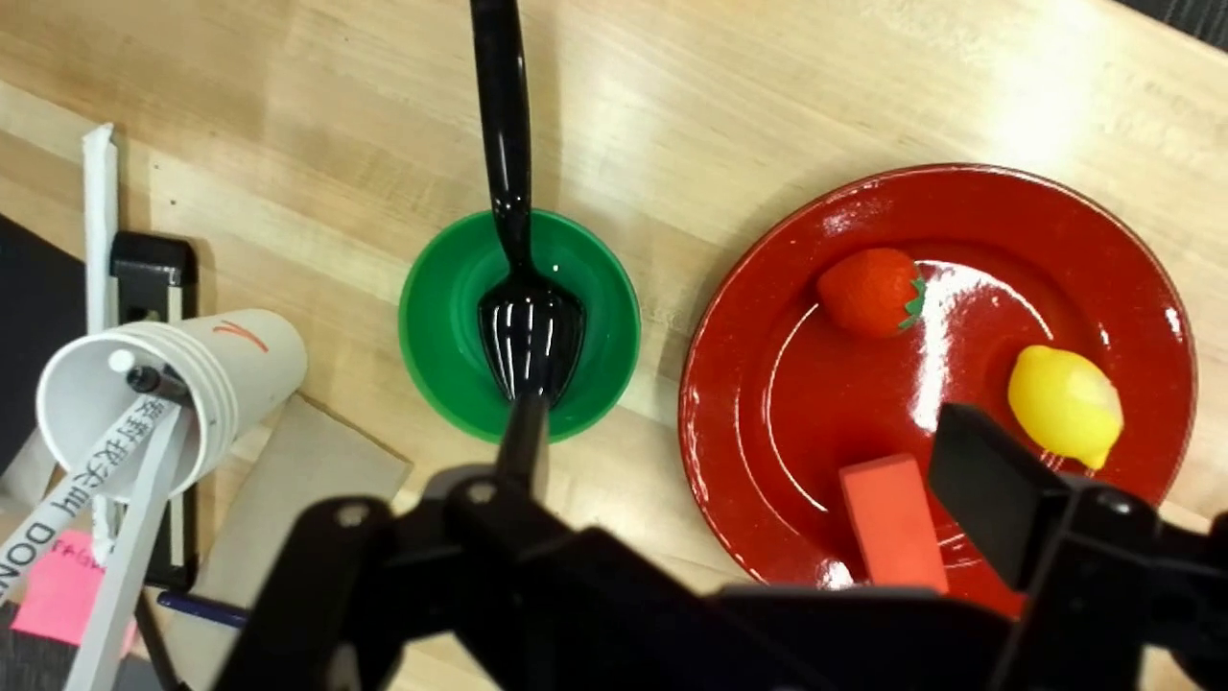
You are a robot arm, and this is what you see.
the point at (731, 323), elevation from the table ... 2 centimeters.
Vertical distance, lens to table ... 39 centimeters.
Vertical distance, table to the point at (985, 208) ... 2 centimeters.
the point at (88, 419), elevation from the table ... 10 centimeters.
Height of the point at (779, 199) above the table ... 0 centimeters.
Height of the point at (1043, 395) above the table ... 3 centimeters.
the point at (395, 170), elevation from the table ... 0 centimeters.
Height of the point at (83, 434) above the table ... 10 centimeters.
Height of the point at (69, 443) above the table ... 11 centimeters.
